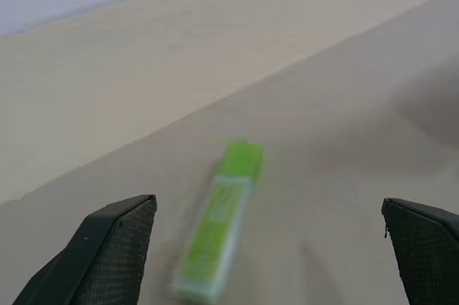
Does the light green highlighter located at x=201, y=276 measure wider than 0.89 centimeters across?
Yes

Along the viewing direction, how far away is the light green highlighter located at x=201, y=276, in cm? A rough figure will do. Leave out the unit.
16

